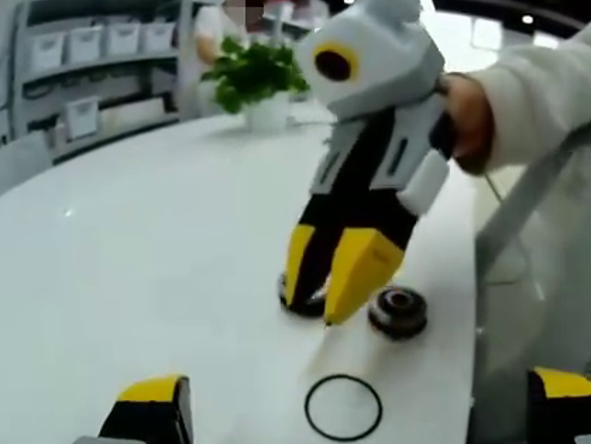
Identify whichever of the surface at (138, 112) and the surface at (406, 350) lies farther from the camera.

surface at (138, 112)

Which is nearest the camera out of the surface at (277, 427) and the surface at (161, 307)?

surface at (277, 427)

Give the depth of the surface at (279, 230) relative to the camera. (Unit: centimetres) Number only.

33.1

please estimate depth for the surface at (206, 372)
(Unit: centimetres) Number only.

16.8

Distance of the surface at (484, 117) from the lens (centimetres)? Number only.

17.5

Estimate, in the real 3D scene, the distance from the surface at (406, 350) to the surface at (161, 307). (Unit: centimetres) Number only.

19.0

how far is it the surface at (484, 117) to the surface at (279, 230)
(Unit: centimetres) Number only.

23.2

